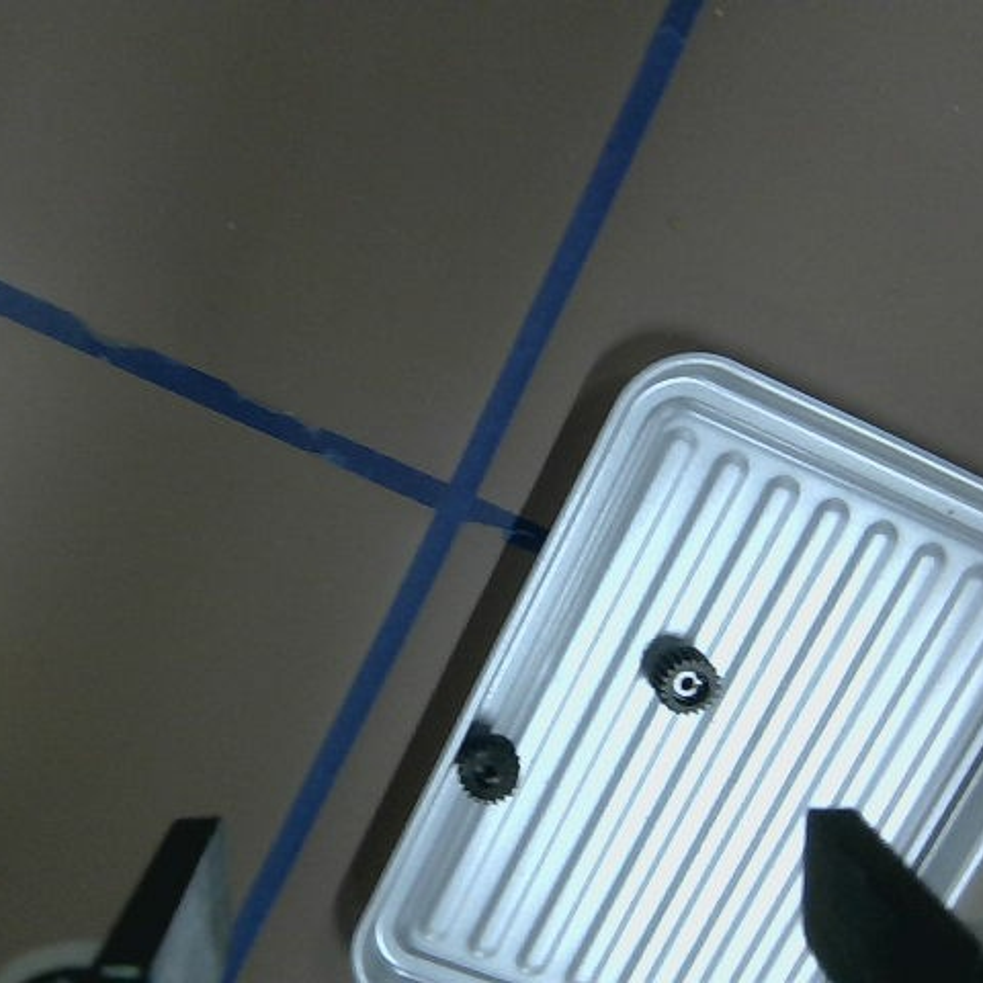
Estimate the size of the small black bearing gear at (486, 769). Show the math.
True size ≈ 2.3 cm
Edges: (473, 798), (503, 737)
Apparent size = √((503 - 473)² + (798 - 737)²) = 68 px
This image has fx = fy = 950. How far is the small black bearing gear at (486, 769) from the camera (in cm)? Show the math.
Depth = focal length × true size / apparent size = 950 × 2.3 / 68 = 32.1 cm
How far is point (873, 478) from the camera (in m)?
0.324
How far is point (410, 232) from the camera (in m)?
0.301
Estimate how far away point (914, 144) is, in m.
0.305
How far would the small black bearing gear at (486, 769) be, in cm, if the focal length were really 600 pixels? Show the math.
Depth = focal length × true size / apparent size = 600 × 2.3 / 68 = 20.3 cm
